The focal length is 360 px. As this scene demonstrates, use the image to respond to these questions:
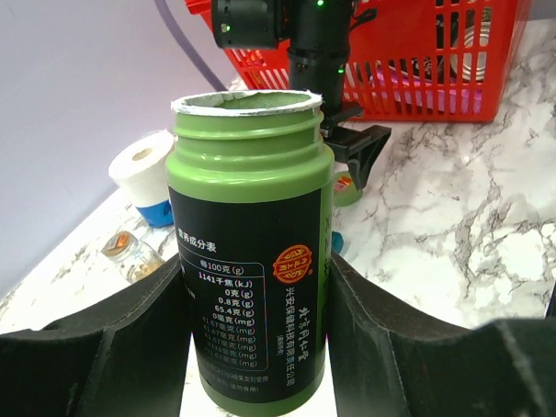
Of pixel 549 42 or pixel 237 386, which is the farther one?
pixel 549 42

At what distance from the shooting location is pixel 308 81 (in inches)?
13.62

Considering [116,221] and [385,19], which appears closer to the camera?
[385,19]

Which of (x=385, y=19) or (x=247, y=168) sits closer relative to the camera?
(x=247, y=168)

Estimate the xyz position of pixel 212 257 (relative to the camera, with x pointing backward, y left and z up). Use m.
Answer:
(-0.098, 0.018, -0.013)

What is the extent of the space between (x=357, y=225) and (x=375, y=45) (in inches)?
8.90

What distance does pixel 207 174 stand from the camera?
0.091m

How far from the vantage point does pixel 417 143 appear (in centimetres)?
49.8

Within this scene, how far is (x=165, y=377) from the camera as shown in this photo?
10.0 centimetres

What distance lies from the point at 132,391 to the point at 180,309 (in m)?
0.038

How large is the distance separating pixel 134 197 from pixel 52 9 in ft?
1.137

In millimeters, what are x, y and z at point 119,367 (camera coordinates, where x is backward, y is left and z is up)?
(-71, 32, -32)

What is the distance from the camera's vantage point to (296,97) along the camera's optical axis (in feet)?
0.363

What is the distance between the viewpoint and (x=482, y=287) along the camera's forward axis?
336mm

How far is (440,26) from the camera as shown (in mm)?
408

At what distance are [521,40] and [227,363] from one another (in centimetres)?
68.7

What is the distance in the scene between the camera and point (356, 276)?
111 millimetres

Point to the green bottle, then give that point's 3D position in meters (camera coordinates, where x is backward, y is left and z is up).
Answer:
[247, 264], at (-0.096, 0.008, -0.015)
